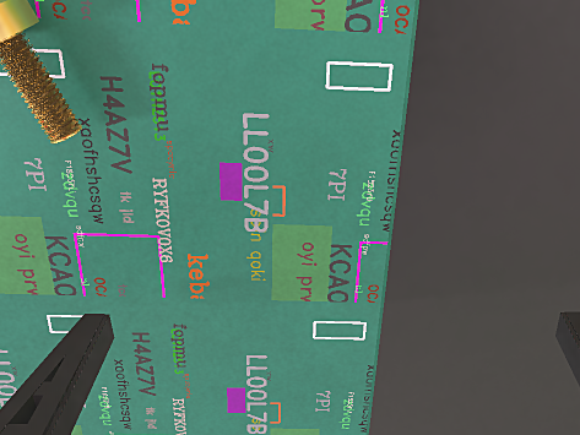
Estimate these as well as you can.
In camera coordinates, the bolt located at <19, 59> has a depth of 10.0 centimeters.
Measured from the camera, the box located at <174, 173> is 11.8 centimeters away.
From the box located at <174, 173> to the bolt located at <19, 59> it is 3.2 centimeters.
